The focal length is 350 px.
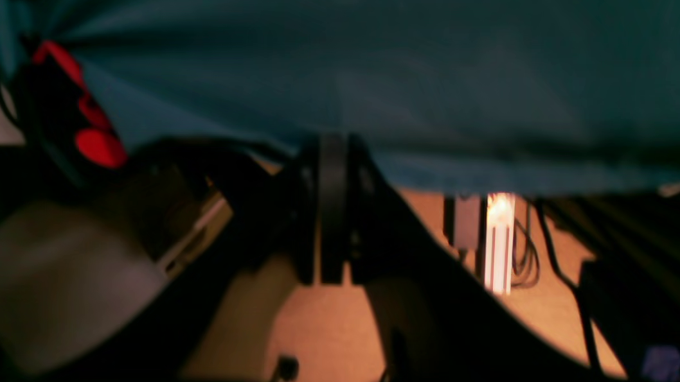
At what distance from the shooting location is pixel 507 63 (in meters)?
0.134

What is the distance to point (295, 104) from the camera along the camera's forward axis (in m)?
0.150

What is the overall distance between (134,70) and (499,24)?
165mm

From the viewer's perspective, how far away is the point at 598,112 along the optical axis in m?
0.136

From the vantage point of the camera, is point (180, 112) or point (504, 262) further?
point (504, 262)

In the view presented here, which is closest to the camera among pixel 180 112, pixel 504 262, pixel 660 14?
pixel 660 14

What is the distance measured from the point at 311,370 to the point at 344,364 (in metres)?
0.122

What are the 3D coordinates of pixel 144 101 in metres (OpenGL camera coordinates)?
(-0.094, 0.043, -0.166)

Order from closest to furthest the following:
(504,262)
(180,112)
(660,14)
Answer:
(660,14)
(180,112)
(504,262)

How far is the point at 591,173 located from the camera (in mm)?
151

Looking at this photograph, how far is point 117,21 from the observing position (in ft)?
0.535

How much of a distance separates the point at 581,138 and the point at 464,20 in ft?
0.221

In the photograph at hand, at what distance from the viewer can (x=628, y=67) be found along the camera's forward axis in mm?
127

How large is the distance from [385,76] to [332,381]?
48.32 inches

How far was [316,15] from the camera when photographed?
148mm

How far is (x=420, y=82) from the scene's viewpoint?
0.145m

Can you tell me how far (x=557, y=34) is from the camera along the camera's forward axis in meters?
0.127

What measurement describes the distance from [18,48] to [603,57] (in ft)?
0.887

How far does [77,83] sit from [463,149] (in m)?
0.187

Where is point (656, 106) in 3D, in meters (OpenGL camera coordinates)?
(0.117, 0.031, -0.130)

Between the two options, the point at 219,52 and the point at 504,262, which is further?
the point at 504,262

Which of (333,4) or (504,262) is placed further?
(504,262)

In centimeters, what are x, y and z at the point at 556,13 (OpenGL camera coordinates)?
(7.8, 6.4, -12.6)
